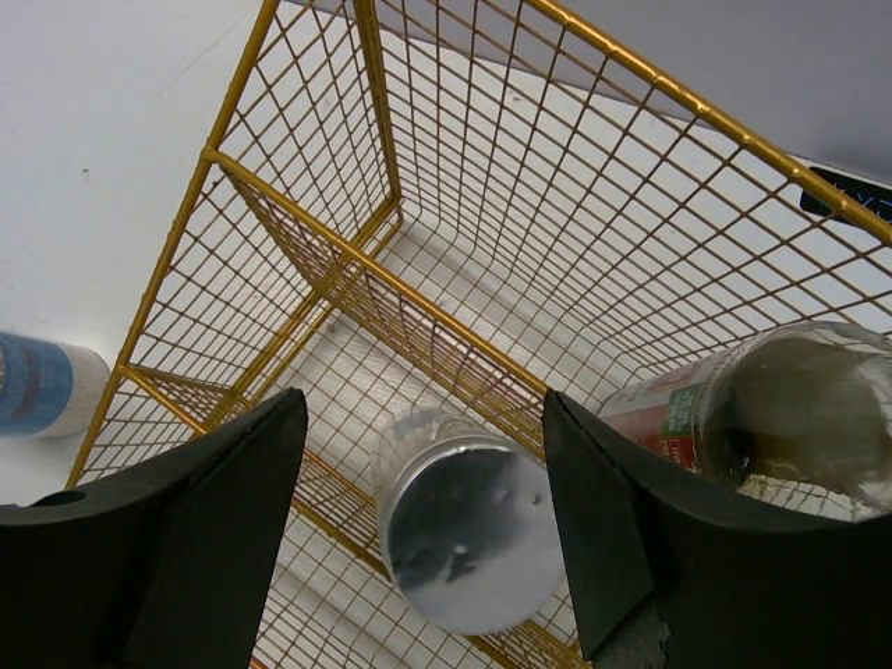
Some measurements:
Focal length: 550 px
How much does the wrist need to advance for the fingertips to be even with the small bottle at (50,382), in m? Measured along the approach axis, the fingertips are short of the small bottle at (50,382) by 0.087 meters.
